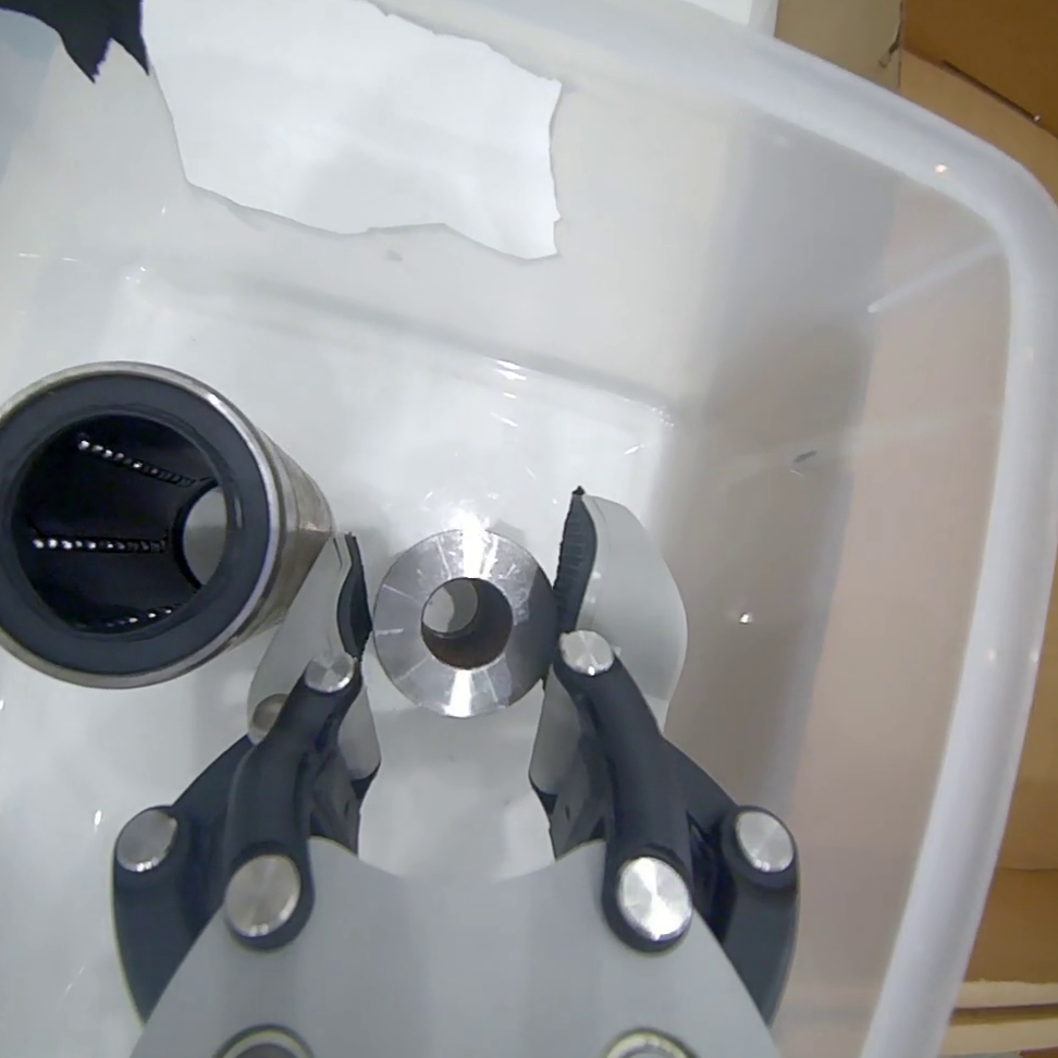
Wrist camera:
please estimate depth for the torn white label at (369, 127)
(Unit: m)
0.089
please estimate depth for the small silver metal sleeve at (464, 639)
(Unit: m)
0.109
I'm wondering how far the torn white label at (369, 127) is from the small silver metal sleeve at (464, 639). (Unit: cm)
9.7
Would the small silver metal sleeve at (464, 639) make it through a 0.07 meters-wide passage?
yes
